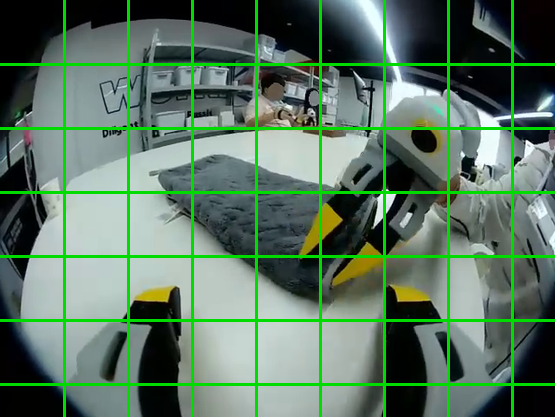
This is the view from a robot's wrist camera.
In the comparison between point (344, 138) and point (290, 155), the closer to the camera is point (290, 155).
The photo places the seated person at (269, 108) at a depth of 58.1 inches.
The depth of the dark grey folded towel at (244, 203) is 8.9 inches.
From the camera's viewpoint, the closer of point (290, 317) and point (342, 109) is point (290, 317).
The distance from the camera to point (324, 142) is 38.4 inches.
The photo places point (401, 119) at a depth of 4.2 inches.
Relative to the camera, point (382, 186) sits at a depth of 6.4 inches.
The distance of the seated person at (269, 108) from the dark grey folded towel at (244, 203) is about 60.7 inches.
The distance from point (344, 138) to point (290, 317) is 56.0 inches.
